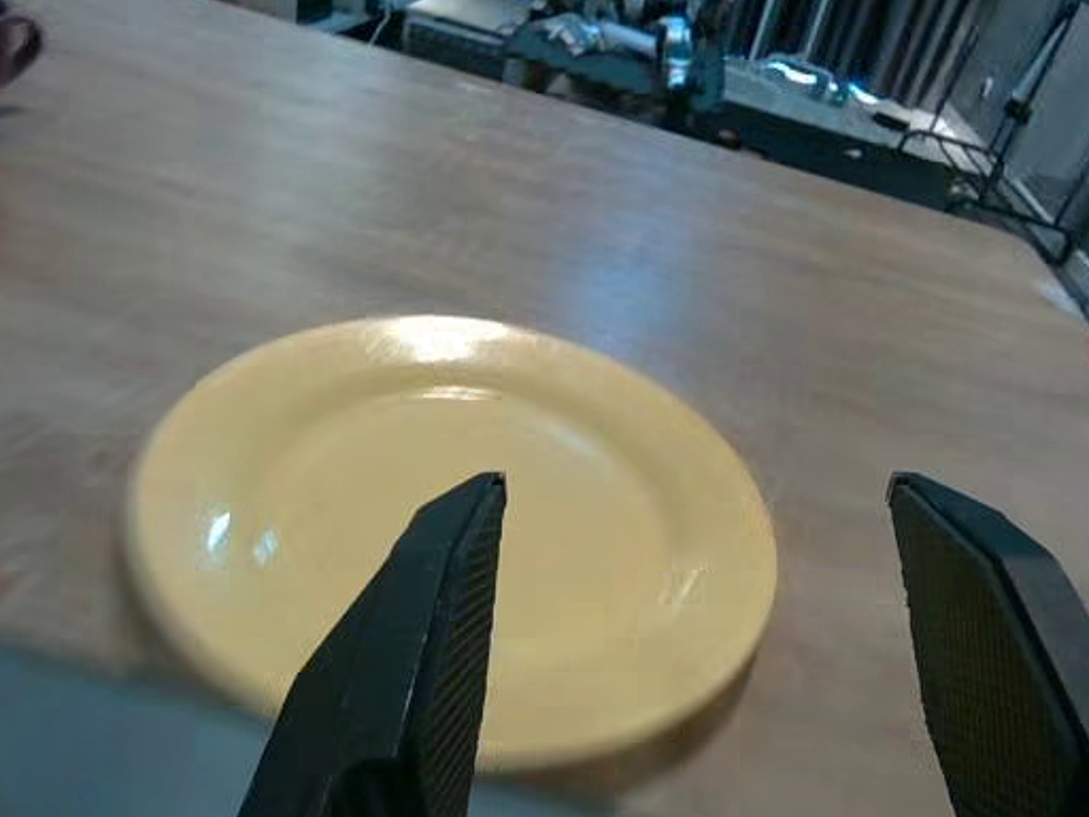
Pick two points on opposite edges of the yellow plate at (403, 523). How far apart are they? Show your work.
True span ~ 18.8 cm
Edge pixels: (142, 459), (766, 612)
Span in pixels = sqrt((766 - 142)**2 + (612 - 459)**2) = 642 px
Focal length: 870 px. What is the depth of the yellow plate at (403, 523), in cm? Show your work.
Depth = focal length * true span / span in pixels = 870 * 18.8 / 642 = 25.5 cm
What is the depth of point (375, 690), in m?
0.070
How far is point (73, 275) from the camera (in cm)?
35.1
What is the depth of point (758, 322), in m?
0.474
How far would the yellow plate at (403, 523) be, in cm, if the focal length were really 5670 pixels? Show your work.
Depth = focal length * true span / span in pixels = 5670 * 18.8 / 642 = 166.0 cm
